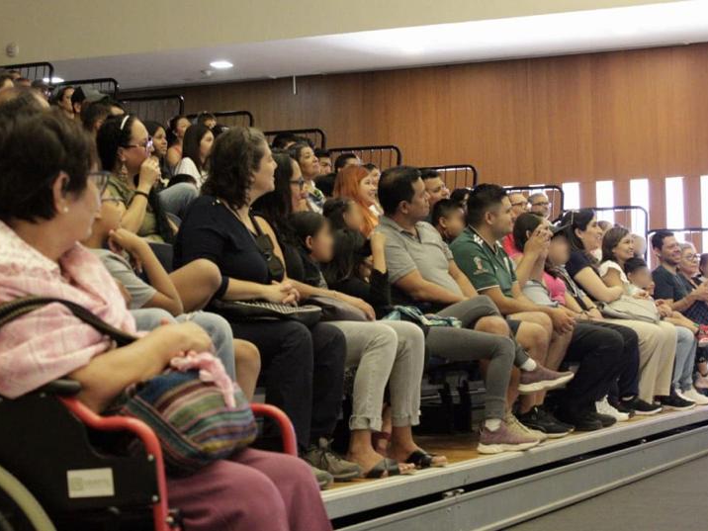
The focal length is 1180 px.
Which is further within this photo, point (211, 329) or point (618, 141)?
point (618, 141)

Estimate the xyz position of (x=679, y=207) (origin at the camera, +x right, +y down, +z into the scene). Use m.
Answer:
(3.56, -0.64, 13.08)

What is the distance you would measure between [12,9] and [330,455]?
1028 centimetres

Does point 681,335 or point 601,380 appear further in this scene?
point 681,335

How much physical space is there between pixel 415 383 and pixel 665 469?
6.89ft

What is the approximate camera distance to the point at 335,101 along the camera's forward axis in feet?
46.7

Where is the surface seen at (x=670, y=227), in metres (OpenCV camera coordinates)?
(3.46, -0.41, 13.06)

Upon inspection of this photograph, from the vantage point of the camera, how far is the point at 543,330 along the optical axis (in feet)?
17.8

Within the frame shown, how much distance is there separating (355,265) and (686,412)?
2.63 meters

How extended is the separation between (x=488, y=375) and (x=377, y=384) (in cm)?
89

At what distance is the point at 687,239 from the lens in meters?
12.9

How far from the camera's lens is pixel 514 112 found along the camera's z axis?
1358cm

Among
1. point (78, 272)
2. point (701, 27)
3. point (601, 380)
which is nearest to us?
point (78, 272)

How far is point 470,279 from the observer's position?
219 inches

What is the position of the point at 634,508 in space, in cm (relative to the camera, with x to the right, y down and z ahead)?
(104, 90, 443)

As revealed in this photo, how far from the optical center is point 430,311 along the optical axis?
5160mm

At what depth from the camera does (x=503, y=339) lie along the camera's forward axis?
4826 mm

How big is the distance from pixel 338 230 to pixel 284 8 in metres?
7.80

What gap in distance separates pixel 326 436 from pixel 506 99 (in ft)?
33.6

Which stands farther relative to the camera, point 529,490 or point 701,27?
point 701,27

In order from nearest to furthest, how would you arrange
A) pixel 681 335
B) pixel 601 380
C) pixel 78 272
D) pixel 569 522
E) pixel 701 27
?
pixel 78 272
pixel 569 522
pixel 601 380
pixel 681 335
pixel 701 27

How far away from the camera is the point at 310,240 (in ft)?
14.7

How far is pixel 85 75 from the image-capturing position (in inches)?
531
